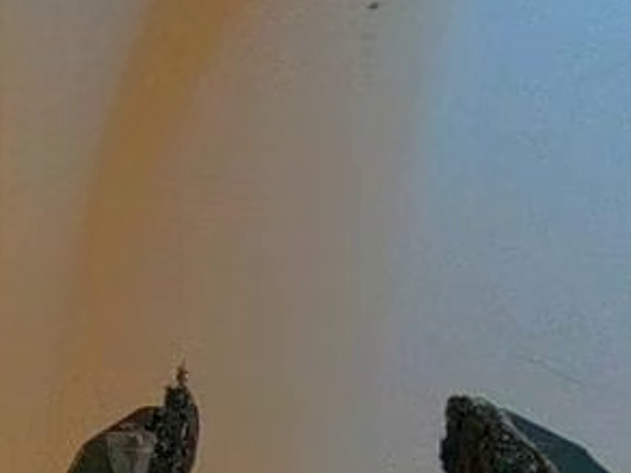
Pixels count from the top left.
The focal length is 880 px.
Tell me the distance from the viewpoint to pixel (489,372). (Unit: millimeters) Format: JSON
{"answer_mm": 216}

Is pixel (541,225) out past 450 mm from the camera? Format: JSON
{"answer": false}

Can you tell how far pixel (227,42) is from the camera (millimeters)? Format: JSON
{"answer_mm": 258}

